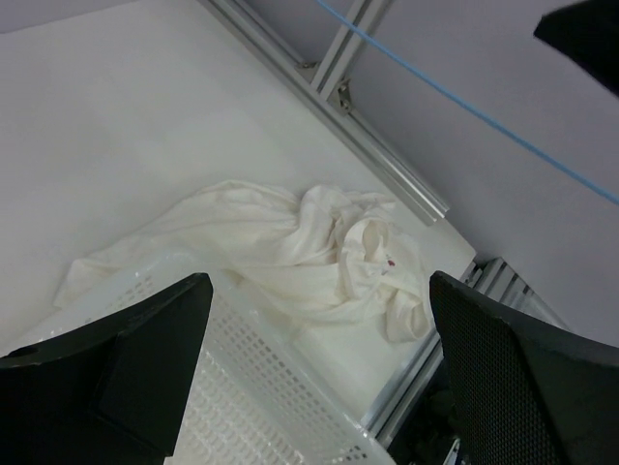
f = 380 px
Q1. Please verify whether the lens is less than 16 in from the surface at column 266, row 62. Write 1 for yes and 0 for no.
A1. 0

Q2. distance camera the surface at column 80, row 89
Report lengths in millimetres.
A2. 521

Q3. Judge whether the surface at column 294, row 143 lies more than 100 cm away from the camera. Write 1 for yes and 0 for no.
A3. 0

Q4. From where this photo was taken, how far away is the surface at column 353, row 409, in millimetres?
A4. 487

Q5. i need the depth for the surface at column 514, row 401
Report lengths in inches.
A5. 3.3

